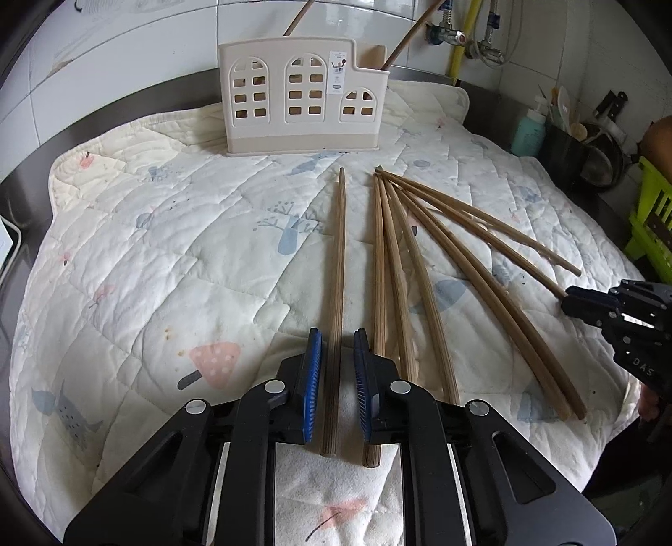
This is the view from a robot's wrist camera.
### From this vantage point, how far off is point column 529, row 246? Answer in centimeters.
The range from the camera to point column 529, row 246 is 19.5 centimeters.

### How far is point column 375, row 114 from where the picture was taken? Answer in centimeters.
Relative to the camera, point column 375, row 114 sits at a depth of 26.7 centimeters.

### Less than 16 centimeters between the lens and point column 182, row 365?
Yes

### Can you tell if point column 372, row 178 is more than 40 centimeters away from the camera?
No

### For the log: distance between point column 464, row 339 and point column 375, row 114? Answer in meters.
Measured point to point, point column 464, row 339 and point column 375, row 114 are 0.265 meters apart.

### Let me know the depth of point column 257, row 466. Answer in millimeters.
The z-distance from the camera to point column 257, row 466 is 45 millimeters.

